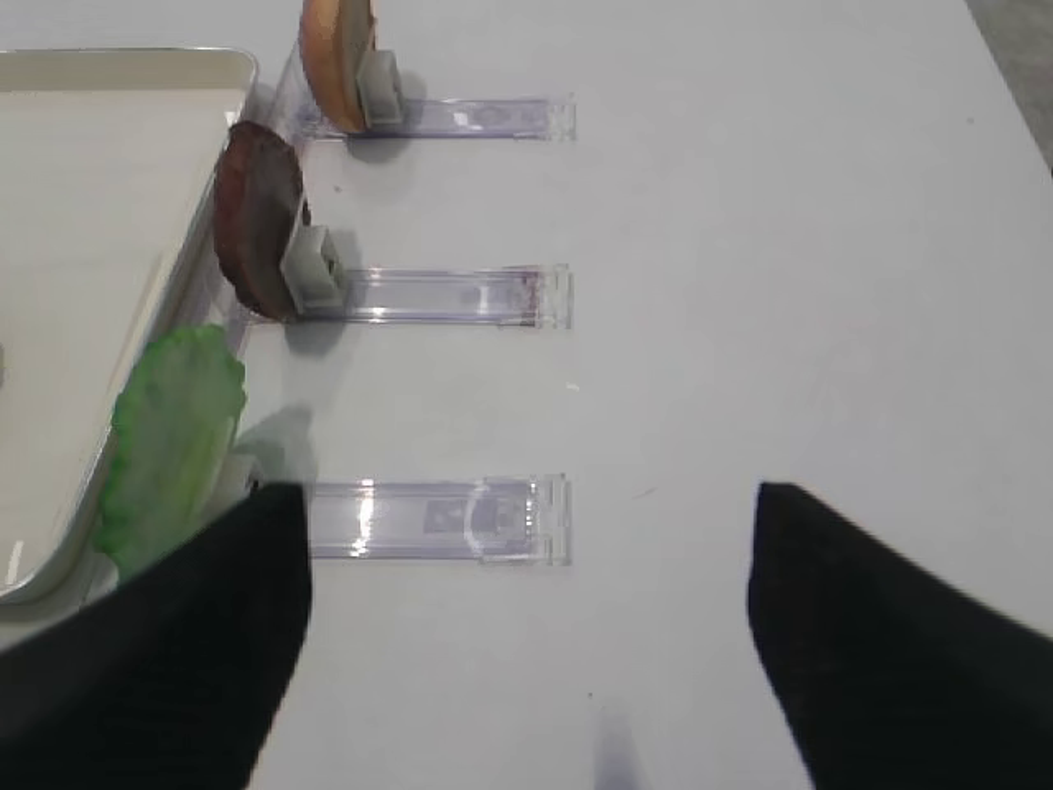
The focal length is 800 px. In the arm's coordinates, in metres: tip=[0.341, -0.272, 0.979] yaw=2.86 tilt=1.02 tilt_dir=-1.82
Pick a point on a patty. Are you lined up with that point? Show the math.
Patty: pixel (259, 218)
Where the gripper would land if lowered straight down: (555, 784)
Gap right in the picture ~ -0.124 m
Gap up in the picture ~ 0.213 m
Picture right, in the arm's axes = (cos(yaw), sin(yaw)) = (cos(2.86), sin(2.86)) = (-0.961, 0.278)
Picture up, in the arm's axes = (-sin(yaw), cos(yaw)) = (-0.278, -0.961)
Move = gap right * picture right + gap up * picture up = -0.124 * (-0.961, 0.278) + 0.213 * (-0.278, -0.961) = (0.060, -0.239) m
New position = tip + move = (0.341, -0.272) + (0.060, -0.239) = (0.401, -0.511) m
Length of the move = sqrt(0.060**2 + (-0.239)**2) = 0.246 m
Lined up (within 0.02 m)? 0.246 >= 0.02, so no
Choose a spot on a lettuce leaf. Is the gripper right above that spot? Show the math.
Lettuce leaf: pixel (170, 436)
Where the gripper would land if lowered straight down: (555, 784)
Gap right in the picture ~ -0.131 m
Gap up in the picture ~ 0.097 m
Picture right, in the arm's axes = (cos(yaw), sin(yaw)) = (cos(2.86), sin(2.86)) = (-0.961, 0.278)
Picture up, in the arm's axes = (-sin(yaw), cos(yaw)) = (-0.278, -0.961)
Move = gap right * picture right + gap up * picture up = -0.131 * (-0.961, 0.278) + 0.097 * (-0.278, -0.961) = (0.099, -0.130) m
New position = tip + move = (0.341, -0.272) + (0.099, -0.130) = (0.440, -0.402) m
Length of the move = sqrt(0.099**2 + (-0.130)**2) = 0.163 m
Lined up (within 0.02 m)? 0.163 >= 0.02, so no
